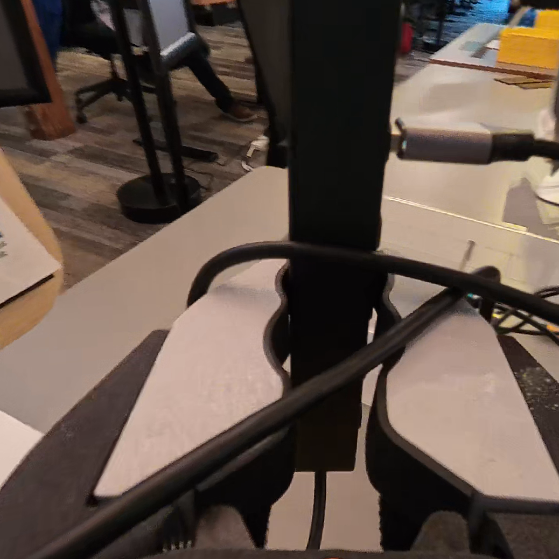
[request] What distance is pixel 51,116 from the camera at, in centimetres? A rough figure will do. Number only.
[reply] 282
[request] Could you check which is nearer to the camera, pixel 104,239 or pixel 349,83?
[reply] pixel 349,83
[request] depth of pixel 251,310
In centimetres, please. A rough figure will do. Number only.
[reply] 10
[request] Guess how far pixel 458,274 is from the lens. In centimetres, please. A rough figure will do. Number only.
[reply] 9
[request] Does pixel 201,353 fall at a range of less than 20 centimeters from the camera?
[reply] yes
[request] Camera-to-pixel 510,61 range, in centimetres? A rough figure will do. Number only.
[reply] 160
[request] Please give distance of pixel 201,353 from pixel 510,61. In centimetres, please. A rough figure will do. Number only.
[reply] 197
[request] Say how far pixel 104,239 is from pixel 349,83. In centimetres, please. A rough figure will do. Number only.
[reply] 201
